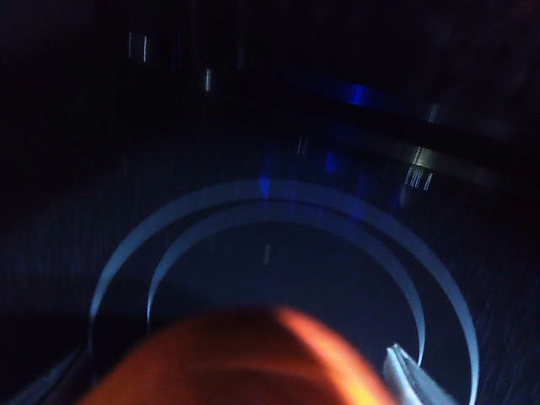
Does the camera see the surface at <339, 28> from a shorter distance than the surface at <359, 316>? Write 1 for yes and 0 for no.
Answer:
0
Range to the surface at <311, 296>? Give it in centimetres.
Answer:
~16.9cm
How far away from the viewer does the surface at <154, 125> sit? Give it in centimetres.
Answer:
~26.2cm
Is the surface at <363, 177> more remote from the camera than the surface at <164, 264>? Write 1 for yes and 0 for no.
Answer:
1
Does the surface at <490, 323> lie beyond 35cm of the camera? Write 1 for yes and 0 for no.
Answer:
0
